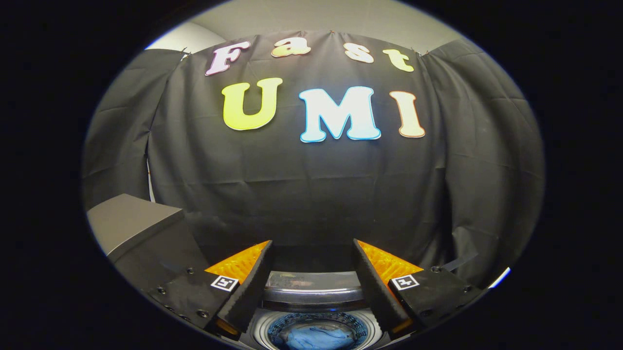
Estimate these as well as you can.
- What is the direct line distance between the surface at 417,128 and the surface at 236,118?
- 34.7 inches
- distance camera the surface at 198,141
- 23.8 inches
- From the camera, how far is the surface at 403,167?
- 25.9 inches
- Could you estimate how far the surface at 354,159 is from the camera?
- 25.9 inches
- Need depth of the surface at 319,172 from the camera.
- 26.6 inches
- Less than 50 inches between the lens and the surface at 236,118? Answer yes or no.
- yes
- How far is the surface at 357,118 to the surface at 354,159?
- 8.2 inches
